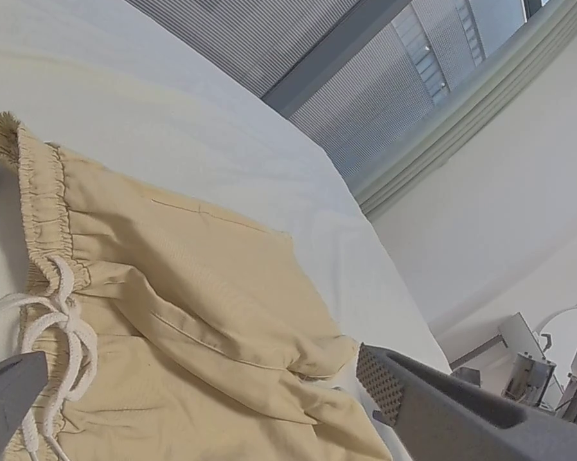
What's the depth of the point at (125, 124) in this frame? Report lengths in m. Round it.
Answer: 0.38 metres.
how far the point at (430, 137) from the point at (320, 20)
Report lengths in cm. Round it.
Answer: 91 centimetres.
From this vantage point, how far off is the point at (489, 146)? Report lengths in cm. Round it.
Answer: 196 centimetres.
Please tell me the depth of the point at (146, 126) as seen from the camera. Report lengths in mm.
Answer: 424 millimetres.
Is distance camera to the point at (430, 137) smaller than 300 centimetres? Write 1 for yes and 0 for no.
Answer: 1
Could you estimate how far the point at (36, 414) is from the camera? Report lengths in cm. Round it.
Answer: 13 centimetres.
